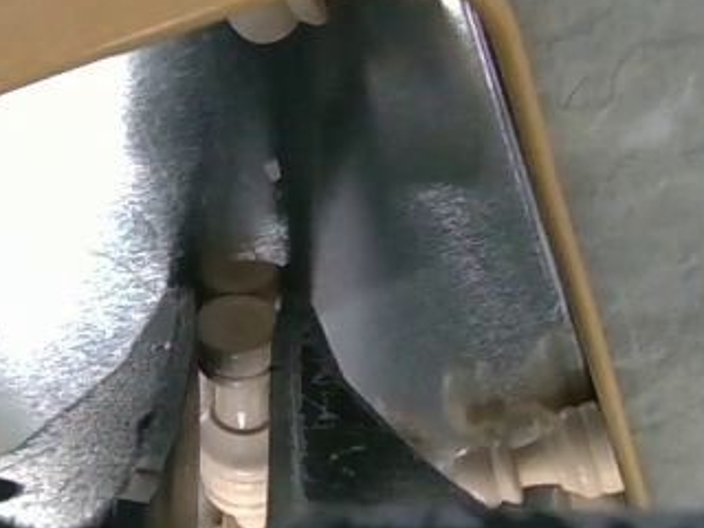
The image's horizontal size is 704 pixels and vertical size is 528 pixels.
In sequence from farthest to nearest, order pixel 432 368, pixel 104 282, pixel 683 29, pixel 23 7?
pixel 432 368 → pixel 104 282 → pixel 683 29 → pixel 23 7

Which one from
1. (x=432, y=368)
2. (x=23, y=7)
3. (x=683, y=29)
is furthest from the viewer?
(x=432, y=368)

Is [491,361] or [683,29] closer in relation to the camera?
[683,29]

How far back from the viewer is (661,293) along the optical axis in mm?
161

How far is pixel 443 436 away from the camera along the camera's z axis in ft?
0.600

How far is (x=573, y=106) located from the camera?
0.442 feet

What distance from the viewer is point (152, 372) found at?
0.106 metres

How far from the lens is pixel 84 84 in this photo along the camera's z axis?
124mm

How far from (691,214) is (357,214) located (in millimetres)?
52

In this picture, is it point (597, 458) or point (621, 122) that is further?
point (597, 458)

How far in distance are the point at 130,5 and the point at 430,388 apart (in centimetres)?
11.4

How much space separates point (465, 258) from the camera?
0.498ft

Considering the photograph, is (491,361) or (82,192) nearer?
(82,192)

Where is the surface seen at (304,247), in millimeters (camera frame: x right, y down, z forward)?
(-8, -3, 148)

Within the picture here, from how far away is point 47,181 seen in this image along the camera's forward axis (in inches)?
5.26

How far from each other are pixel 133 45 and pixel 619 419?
0.368ft

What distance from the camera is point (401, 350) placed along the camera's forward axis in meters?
0.166

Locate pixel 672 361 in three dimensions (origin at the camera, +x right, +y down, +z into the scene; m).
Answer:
(0.056, 0.017, 0.173)

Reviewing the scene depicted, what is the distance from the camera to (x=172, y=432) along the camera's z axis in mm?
91

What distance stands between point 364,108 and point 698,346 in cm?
7.9

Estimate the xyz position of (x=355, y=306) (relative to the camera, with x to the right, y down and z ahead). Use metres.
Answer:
(0.000, 0.007, 0.158)

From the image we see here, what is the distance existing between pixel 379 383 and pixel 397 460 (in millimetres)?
86
